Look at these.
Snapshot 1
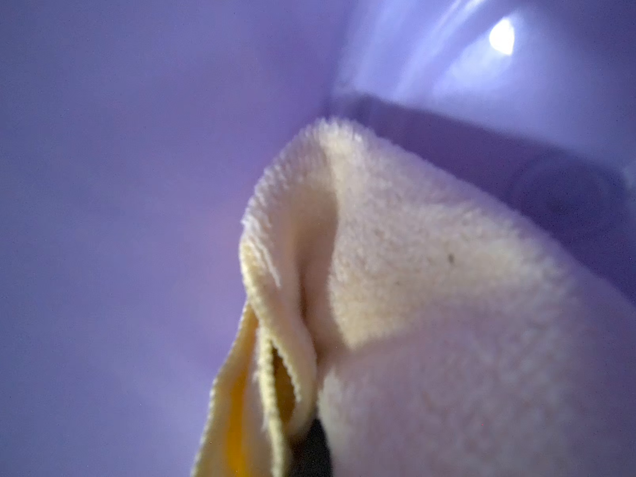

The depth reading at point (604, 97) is seven centimetres.
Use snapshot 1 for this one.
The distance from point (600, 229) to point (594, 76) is five centimetres.
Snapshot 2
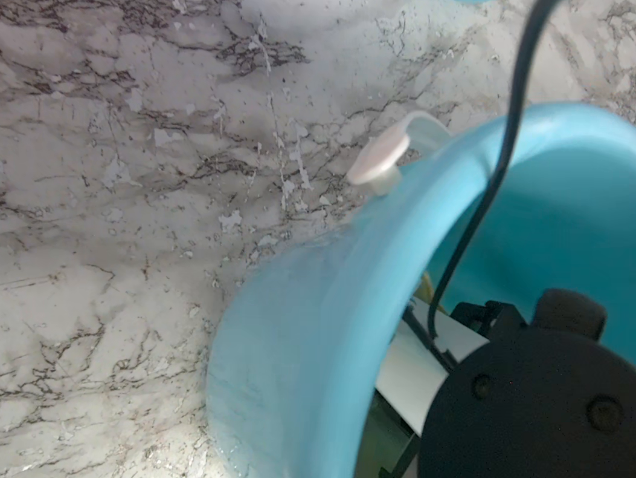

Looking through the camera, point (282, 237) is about twenty-seven centimetres away.
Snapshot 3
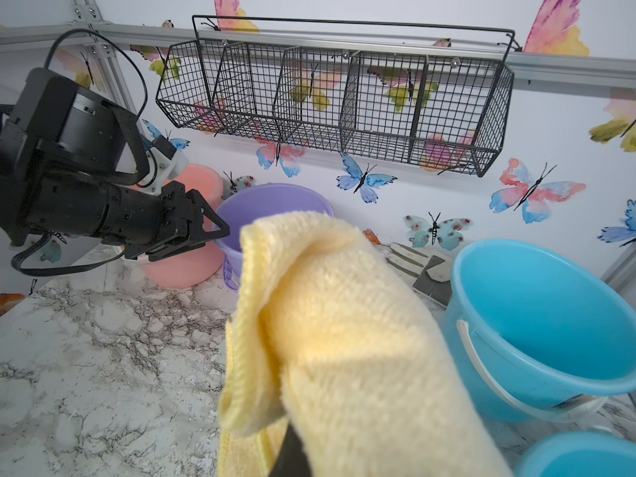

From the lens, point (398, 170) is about fifty-eight centimetres away.
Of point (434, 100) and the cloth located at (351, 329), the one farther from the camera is point (434, 100).
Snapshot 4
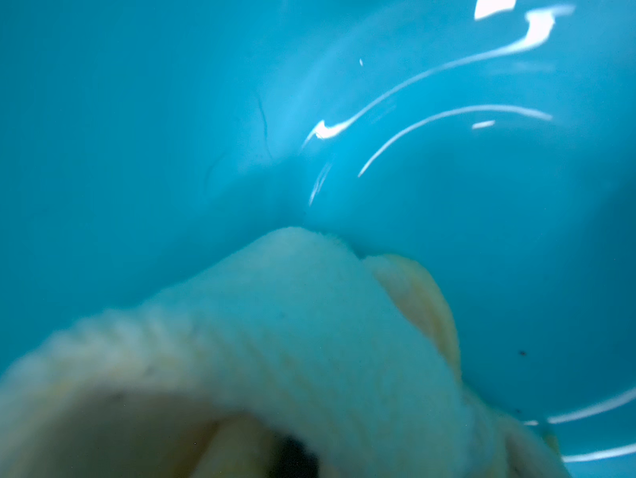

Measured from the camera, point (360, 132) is nine centimetres away.
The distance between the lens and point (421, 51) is seven centimetres.
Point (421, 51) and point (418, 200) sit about four centimetres from each other.
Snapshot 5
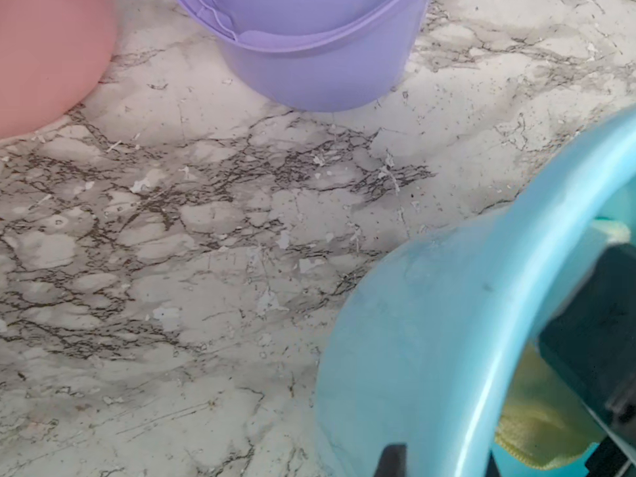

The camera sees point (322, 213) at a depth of thirty-three centimetres.
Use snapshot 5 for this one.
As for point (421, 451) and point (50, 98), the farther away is point (50, 98).
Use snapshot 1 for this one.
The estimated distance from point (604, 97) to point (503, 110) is three centimetres.
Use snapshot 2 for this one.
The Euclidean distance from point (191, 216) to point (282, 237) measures six centimetres.
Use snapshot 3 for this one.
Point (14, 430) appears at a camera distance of thirty-eight centimetres.
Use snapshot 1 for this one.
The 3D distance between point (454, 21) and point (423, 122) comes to three centimetres.
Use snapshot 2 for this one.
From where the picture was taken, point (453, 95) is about thirty-seven centimetres away.
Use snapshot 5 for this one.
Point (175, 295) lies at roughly thirty-one centimetres from the camera.
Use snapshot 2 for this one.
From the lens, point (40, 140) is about twenty-one centimetres away.
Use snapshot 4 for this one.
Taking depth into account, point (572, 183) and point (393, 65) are six centimetres apart.
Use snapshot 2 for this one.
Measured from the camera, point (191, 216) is twenty-four centimetres away.
